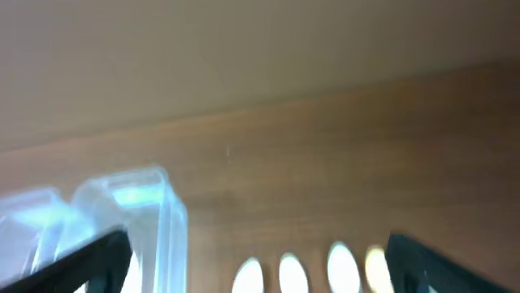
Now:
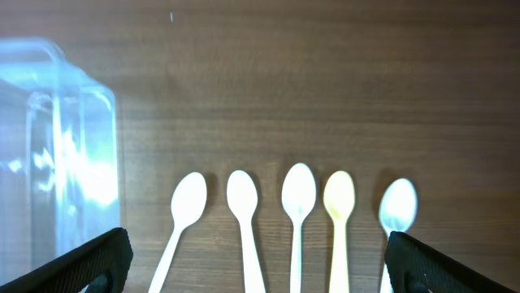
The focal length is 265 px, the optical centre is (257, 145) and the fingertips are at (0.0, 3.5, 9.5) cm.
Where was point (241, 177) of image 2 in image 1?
[291, 265]
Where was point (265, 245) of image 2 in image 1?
out of view
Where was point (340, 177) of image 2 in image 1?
[376, 255]
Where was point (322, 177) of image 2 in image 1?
[360, 258]
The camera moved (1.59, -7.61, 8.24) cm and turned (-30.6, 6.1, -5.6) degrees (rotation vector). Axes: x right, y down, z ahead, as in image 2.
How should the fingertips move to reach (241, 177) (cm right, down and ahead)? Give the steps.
Same point in image 1: (291, 265)
Lens distortion: small
Corrected for the turn = (291, 265) rotated by (30.6, -6.1, 5.6) degrees = (256, 117)
Shift in y = 117 - 177 = -60 px
Pixels from centre = 117 - 145 = -28 px
Depth = (focal length · move down - pixels from centre · move ahead) / shift = (265 · (-7.61) - (-28) · 8.24) / (-60) = (-2016.65 - (-230.72)) / (-60) = -1785.93 / (-60) = 29.8 cm
Right of the camera = (x - centre x) · depth / focal length = (241 - 257) · 29.8 / 265 = -1.8 cm
Down from the camera = (y - centre y) · depth / focal length = (177 - 145) · 29.8 / 265 = 3.6 cm
From the fingertips = (right, down, depth) - fingertips = (-1.8, 3.6, 29.8) - (0.0, 3.5, 9.5) = (-1.8, 0.1, 20.3) cm
Would closing now pinch that exact spot? no
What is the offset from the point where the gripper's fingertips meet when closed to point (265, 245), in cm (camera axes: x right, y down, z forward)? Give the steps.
Same point in image 1: out of view, so can't triangulate
Depth by eye ≈ 29.8 cm
Right of the camera = (x - centre x) · depth / focal length = (265 - 257) · 29.8 / 265 = 0.9 cm
Down from the camera = (y - centre y) · depth / focal length = (245 - 145) · 29.8 / 265 = 11.2 cm
From the fingertips = (right, down, depth) - fingertips = (0.9, 11.2, 29.8) - (0.0, 3.5, 9.5) = (0.9, 7.7, 20.3) cm
Would closing now pinch that exact spot? no
